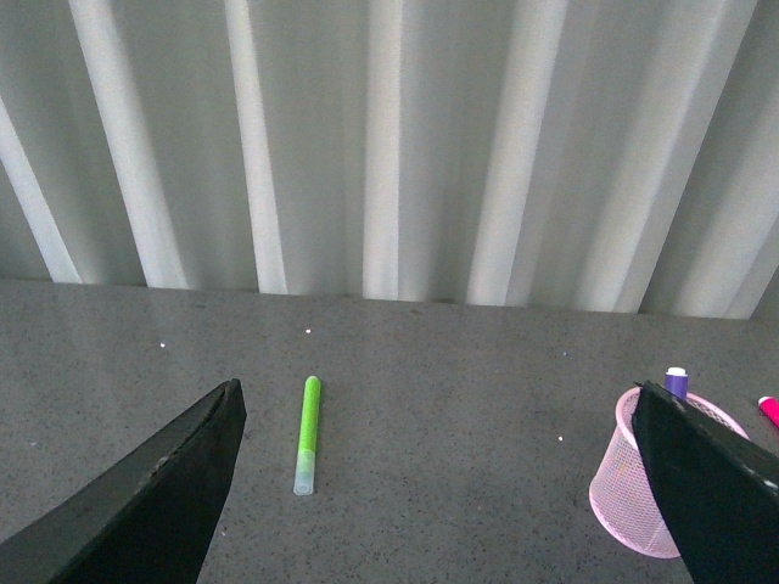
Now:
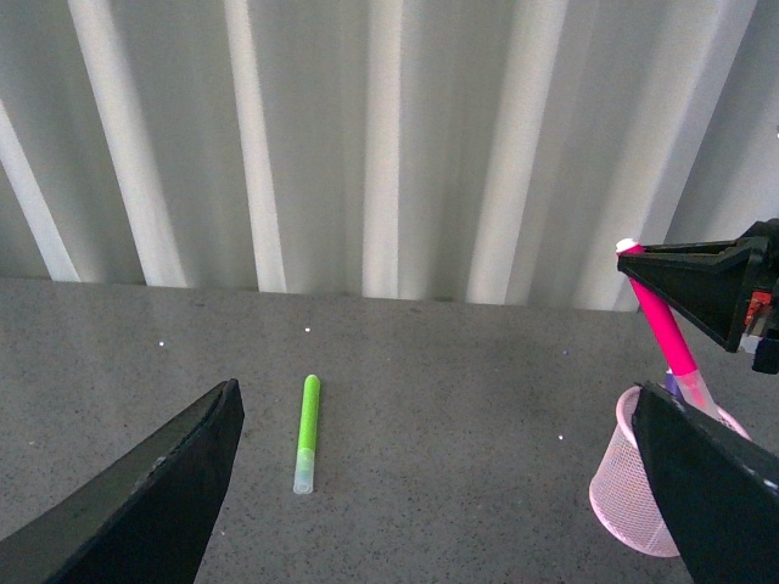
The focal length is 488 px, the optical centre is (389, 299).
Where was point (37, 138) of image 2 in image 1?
[38, 140]
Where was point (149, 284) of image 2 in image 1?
[150, 285]
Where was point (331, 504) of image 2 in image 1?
[331, 505]
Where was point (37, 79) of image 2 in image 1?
[39, 82]
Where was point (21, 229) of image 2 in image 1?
[23, 231]
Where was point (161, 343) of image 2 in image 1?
[162, 345]
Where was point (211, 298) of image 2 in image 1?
[212, 300]
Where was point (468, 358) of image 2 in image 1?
[468, 359]
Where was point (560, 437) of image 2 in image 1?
[560, 438]
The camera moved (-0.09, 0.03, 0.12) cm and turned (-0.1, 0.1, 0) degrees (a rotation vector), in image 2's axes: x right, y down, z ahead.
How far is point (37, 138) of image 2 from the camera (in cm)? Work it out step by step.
Match in image 1: (38, 140)
Lens distortion: small
Corrected for the turn = (38, 140) rotated by (0.1, -0.1, 0) degrees = (37, 139)
Shift in y = 139 − 138 = 1 px, too small to triangulate
Depth ≈ 55.8 cm
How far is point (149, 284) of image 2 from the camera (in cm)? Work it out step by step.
Match in image 1: (150, 285)
Lens distortion: small
Corrected for the turn = (150, 285) rotated by (0.1, -0.1, 0) degrees = (149, 284)
Shift in x = 149 − 149 = 0 px, too small to triangulate
Depth ≈ 67.8 cm
